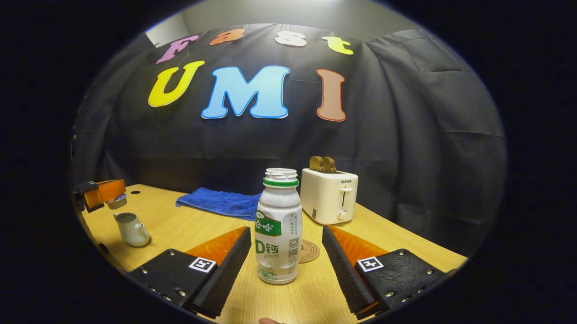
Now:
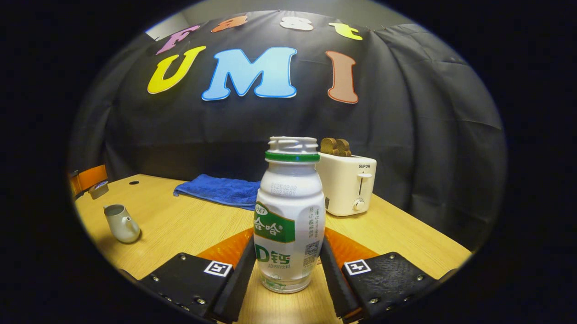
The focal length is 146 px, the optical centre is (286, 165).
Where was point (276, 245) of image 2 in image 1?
[269, 238]
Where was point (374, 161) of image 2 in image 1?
[355, 176]
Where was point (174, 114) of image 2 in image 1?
[175, 129]
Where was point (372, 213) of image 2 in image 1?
[356, 221]
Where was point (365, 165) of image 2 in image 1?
[347, 180]
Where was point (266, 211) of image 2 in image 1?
[263, 216]
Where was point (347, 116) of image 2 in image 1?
[336, 133]
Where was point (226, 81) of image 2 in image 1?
[224, 100]
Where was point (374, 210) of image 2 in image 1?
[358, 219]
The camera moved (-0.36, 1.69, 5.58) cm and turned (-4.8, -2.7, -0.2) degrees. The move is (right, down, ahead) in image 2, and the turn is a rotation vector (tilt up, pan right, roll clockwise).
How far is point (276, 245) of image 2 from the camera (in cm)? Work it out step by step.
Match in image 1: (269, 238)
Lens distortion: too large to triangulate
Depth ~ 9.2 cm
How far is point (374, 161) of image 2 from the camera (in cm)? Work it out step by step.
Match in image 1: (355, 176)
Lens distortion: too large to triangulate
Depth ~ 31.5 cm
